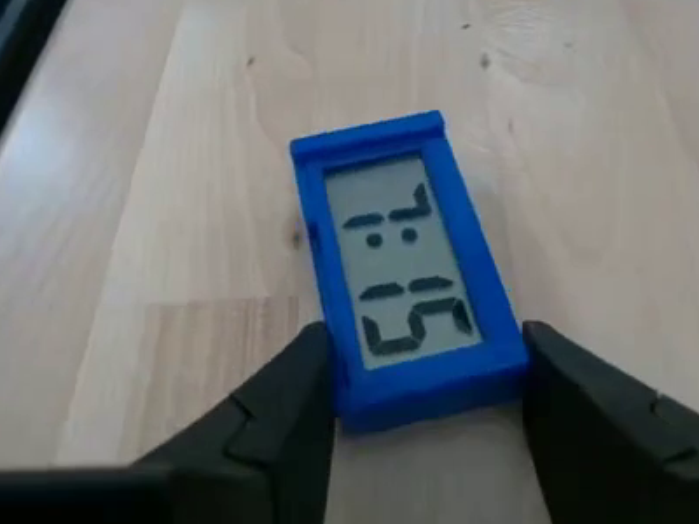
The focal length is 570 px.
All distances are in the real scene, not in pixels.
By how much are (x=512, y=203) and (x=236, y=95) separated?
8.2 centimetres

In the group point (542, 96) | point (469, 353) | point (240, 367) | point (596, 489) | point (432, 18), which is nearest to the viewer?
point (596, 489)

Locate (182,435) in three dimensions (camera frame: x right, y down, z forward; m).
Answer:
(-0.019, 0.020, 0.066)

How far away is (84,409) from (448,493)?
0.238 ft

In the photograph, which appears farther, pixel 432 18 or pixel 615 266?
pixel 432 18

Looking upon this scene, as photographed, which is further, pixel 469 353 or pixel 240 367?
pixel 240 367

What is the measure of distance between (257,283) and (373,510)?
0.172 ft

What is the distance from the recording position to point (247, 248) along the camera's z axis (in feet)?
0.43

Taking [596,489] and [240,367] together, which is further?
[240,367]

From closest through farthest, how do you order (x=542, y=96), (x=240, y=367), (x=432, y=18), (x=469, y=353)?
1. (x=469, y=353)
2. (x=240, y=367)
3. (x=542, y=96)
4. (x=432, y=18)

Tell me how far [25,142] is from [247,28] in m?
0.07

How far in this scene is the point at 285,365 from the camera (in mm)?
87

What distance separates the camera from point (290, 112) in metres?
0.15

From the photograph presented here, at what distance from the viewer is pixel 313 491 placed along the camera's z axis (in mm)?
81

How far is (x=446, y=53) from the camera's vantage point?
0.505ft

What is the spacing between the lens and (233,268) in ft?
0.42

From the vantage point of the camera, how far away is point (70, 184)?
0.15m

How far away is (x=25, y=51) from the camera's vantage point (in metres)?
0.19

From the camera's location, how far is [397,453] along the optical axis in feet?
0.33

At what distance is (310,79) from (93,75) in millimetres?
68

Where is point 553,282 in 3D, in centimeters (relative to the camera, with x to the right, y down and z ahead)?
(4.1, 0.4, 11.3)

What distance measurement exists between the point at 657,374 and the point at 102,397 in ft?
0.35

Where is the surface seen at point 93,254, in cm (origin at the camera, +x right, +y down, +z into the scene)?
(-6.0, -0.2, 13.6)
